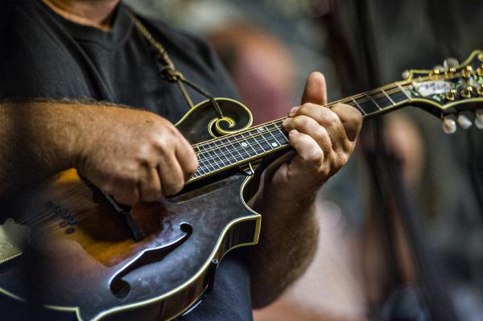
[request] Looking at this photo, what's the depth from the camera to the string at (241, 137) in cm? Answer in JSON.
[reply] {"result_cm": 84.2}
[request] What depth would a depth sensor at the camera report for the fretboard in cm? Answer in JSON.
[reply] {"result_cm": 85.2}
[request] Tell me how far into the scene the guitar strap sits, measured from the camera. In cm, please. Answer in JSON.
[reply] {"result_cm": 95.3}
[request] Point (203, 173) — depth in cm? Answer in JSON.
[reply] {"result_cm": 79.7}
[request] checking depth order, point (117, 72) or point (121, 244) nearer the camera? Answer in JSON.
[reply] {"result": "point (121, 244)"}
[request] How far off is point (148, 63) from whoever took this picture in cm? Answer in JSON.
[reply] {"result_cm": 96.2}
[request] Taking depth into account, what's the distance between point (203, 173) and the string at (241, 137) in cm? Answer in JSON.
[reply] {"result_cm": 7.0}
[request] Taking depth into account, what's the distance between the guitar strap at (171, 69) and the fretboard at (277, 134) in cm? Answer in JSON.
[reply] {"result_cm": 17.9}
